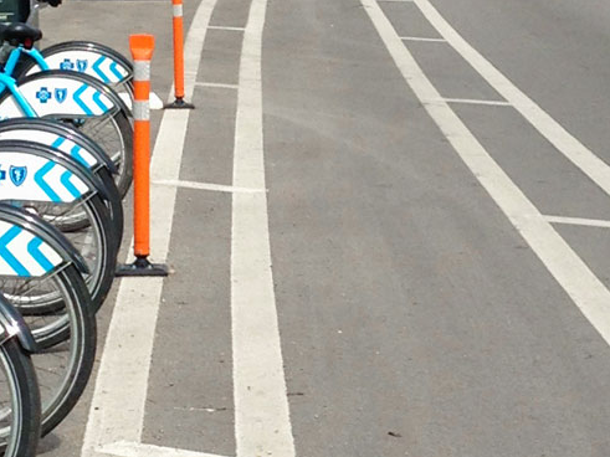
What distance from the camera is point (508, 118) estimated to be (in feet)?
50.0

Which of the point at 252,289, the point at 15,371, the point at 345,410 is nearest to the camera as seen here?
the point at 15,371

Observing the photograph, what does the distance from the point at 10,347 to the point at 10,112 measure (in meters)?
4.54

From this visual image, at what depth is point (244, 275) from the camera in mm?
9857

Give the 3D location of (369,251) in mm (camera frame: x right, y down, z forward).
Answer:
(325, 115, 10449)

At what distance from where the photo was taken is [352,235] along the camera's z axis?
35.6 feet

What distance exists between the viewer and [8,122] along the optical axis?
8.60 meters

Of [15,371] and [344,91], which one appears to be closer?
[15,371]

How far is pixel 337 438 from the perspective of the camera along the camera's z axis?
23.6 ft

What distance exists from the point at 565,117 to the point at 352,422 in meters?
8.28

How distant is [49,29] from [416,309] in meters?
13.4

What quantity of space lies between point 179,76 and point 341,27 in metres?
6.56

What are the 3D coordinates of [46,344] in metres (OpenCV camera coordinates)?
(-0.84, 0.38, 6.86)

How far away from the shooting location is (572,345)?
851cm

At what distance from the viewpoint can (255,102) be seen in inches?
631

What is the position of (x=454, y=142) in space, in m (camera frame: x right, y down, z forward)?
(1.01, -0.58, 14.08)

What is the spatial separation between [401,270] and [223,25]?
12478 mm

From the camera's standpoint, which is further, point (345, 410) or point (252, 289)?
point (252, 289)

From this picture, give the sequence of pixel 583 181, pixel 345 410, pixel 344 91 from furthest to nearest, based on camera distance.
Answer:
pixel 344 91 → pixel 583 181 → pixel 345 410

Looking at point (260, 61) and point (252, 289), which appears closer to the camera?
point (252, 289)

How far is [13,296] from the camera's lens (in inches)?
283

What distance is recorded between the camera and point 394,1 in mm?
25953

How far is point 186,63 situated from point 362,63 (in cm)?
157
